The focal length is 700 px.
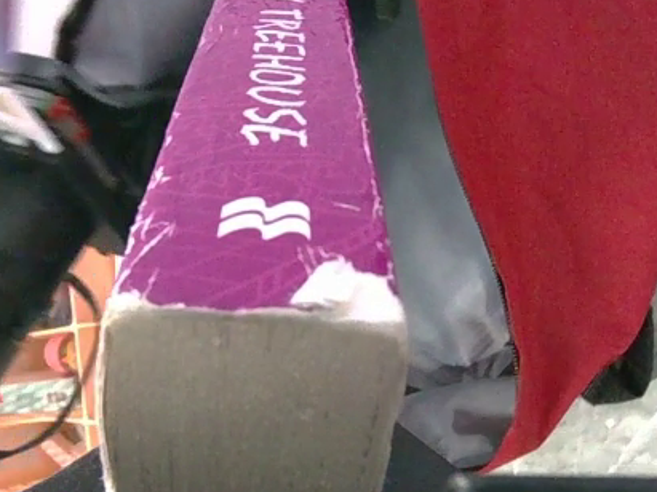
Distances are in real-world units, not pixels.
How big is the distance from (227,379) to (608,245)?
0.268m

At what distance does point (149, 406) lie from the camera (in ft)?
0.205

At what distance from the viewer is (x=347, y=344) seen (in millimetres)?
61

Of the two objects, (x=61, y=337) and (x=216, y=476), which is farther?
(x=61, y=337)

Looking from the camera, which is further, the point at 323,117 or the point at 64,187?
the point at 64,187

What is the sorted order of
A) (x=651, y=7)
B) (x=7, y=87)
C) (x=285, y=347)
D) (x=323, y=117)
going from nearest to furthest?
(x=285, y=347), (x=323, y=117), (x=7, y=87), (x=651, y=7)

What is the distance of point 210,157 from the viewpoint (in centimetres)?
8.4

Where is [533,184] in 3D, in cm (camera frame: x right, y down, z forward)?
(8.7, -2.6, 30.1)

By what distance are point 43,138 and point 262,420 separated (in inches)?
8.05

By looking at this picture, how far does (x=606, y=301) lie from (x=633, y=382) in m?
0.039

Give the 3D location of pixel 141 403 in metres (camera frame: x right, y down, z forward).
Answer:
(-0.017, 0.015, 0.062)

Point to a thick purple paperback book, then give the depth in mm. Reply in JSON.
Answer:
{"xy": [259, 155], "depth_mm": 86}

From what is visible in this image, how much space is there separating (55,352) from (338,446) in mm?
701

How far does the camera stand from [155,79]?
1.070 feet

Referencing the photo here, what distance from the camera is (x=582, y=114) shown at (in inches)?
11.82

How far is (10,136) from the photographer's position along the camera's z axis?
244mm

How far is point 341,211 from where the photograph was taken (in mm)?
75

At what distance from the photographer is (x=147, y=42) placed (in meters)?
0.322
